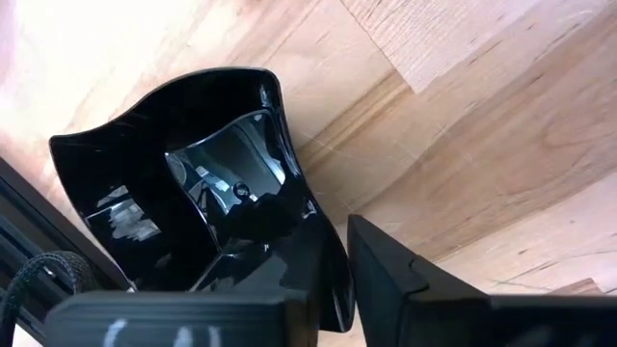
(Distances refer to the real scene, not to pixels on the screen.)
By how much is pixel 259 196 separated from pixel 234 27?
6.1cm

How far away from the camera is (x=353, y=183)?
118 mm

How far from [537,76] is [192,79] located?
0.319 ft

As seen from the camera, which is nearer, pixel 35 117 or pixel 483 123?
pixel 483 123

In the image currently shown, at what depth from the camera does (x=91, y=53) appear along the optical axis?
12.3 cm

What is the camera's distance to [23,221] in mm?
157

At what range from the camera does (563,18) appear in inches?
3.27

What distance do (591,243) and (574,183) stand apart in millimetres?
24

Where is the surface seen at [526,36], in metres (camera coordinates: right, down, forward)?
(0.061, -0.039, 0.086)

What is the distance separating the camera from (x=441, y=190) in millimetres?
110

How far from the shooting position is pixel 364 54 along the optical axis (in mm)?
99

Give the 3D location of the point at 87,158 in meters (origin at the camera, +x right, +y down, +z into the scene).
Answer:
(-0.074, -0.006, 0.103)

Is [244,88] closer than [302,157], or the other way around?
[244,88]

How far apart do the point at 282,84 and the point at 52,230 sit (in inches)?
5.78

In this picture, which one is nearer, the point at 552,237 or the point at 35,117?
the point at 552,237

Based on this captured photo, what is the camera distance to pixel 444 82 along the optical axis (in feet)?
0.316

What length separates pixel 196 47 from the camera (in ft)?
0.365

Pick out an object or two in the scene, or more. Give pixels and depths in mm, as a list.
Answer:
- glossy black mini plate [183,183]: 127 mm
